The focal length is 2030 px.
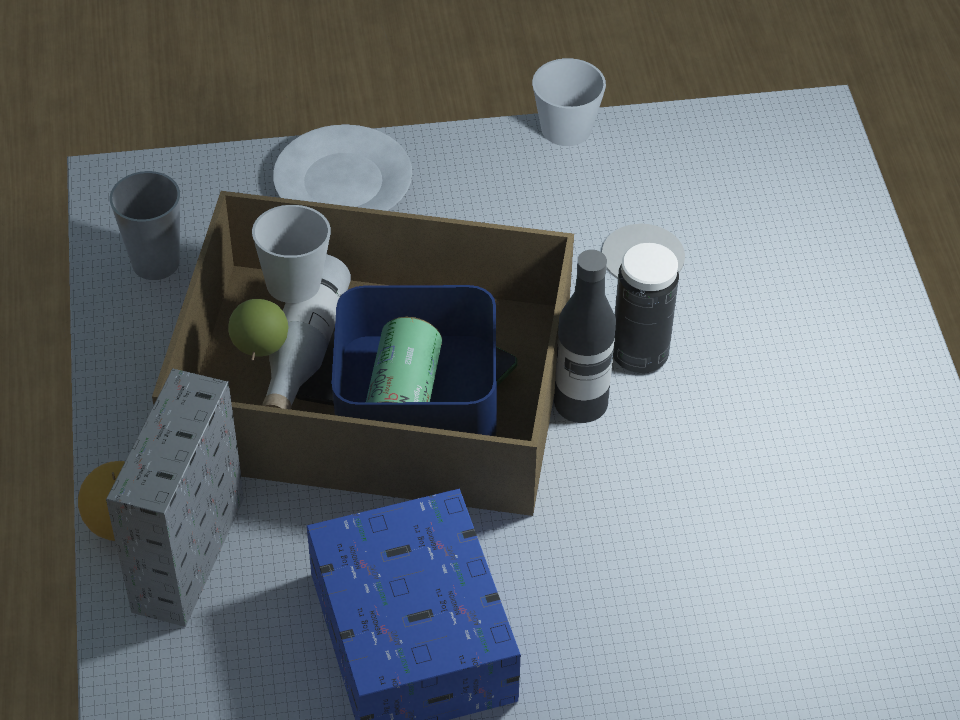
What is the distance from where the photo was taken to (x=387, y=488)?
2.147 m

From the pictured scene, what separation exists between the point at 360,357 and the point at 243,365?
136 millimetres

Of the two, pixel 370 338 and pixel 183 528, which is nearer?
pixel 183 528

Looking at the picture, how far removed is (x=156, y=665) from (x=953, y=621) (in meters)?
0.806

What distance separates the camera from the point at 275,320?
2148 mm

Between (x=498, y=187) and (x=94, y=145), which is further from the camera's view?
(x=94, y=145)

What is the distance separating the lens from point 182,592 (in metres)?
2.013

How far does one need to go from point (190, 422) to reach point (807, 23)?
2.338 meters

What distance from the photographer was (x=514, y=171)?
8.107 feet

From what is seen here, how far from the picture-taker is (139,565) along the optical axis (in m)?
1.985

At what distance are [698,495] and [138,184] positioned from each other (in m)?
0.728

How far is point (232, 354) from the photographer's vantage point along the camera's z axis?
89.66 inches

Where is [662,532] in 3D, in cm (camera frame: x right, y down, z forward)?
(19.2, 18.1, 213.2)

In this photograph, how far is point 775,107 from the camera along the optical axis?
2.548 metres

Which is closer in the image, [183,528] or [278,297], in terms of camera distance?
[183,528]

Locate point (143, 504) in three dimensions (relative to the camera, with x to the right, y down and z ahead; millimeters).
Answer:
(-316, 136, 1906)

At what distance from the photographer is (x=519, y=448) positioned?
81.02 inches

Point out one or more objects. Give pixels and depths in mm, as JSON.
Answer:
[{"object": "cup", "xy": [292, 251], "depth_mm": 2251}, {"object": "bottle", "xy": [306, 336], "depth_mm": 2192}]
